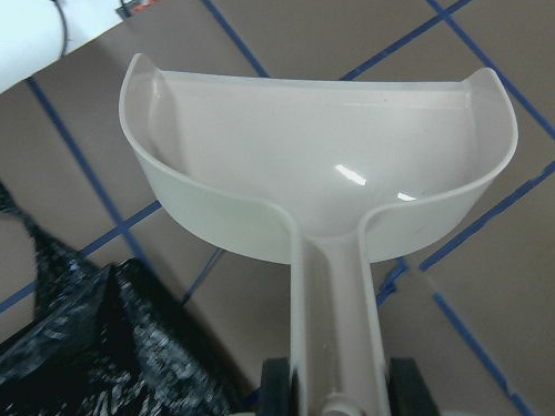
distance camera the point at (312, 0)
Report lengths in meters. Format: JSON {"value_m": 0.677}
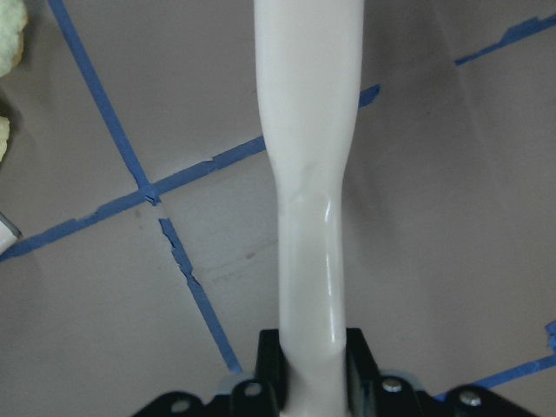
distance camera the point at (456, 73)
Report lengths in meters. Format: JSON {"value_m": 0.254}
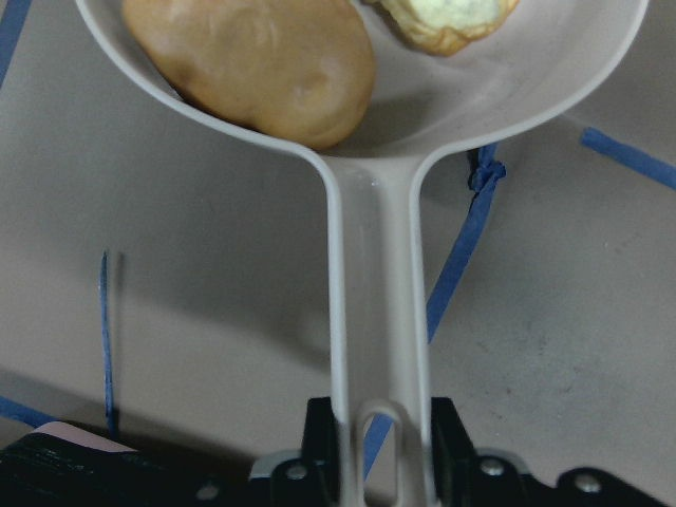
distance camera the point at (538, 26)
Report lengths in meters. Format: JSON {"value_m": 0.207}
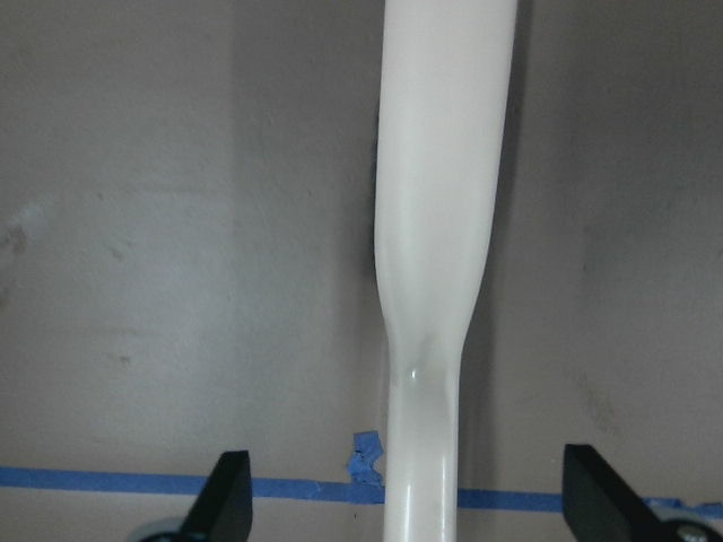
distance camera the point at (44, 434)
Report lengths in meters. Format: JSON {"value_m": 0.262}
